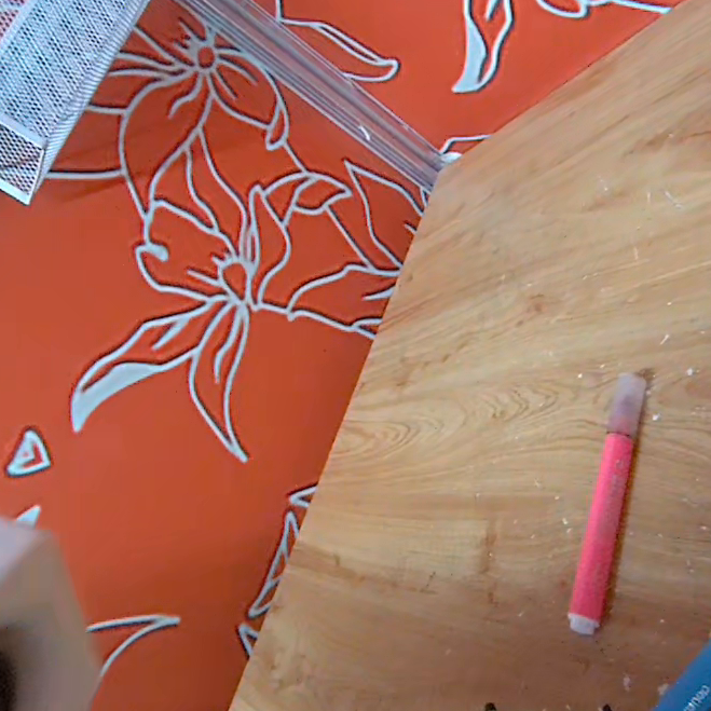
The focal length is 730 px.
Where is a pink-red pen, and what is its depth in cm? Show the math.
Pixel: (606, 505)
Endpoints: (583, 634), (632, 373)
Size in pixels = sqrt((632 - 583)^2 + (634 - 373)^2) = 266 px
True size ≈ 13.6 cm
Distance from the camera = focal length * true size / size in pixels = 730 * 13.6 / 266 = 37.3 cm
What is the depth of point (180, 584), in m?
0.721
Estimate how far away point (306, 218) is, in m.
0.830
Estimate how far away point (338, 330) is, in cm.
83.5
